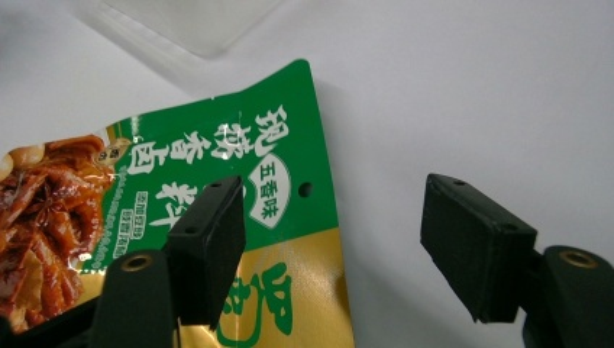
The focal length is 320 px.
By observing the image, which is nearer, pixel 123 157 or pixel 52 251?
pixel 52 251

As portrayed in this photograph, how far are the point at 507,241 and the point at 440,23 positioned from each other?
0.635 ft

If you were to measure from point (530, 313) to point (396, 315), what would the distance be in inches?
2.88

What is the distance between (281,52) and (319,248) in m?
0.16

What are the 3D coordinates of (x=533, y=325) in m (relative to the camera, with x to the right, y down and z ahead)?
(0.047, 0.031, 0.064)

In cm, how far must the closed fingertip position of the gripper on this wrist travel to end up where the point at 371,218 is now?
5.2

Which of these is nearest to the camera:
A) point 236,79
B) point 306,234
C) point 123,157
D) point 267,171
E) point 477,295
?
point 477,295

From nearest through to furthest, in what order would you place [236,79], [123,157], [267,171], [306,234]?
1. [306,234]
2. [267,171]
3. [123,157]
4. [236,79]

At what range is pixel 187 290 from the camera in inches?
2.70

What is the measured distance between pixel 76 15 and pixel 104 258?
0.31 meters

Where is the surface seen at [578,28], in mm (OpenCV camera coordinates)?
(163, -87, 187)

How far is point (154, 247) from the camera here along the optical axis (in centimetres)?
15.8

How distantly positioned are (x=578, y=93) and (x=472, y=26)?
2.98 inches

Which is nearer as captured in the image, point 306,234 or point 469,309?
point 469,309

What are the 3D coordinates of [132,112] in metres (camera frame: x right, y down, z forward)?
(-0.130, -0.046, 0.235)

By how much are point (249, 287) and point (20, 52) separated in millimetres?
360

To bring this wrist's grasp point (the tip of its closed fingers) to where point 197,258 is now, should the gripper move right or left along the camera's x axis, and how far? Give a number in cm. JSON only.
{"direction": "left", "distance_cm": 3.2}

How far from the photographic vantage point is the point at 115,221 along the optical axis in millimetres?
168

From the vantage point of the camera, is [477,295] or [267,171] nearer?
[477,295]

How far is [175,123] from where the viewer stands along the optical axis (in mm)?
194

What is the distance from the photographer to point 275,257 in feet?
0.46

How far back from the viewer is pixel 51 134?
0.24m

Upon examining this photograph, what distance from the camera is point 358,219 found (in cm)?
15.7

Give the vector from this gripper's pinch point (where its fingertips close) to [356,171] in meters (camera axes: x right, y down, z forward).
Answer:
(0.018, -0.008, 0.058)

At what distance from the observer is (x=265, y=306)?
13.4 centimetres

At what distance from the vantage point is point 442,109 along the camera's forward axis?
0.18 m

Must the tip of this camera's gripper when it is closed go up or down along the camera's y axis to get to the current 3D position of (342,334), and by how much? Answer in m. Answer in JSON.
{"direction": "down", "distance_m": 0.054}
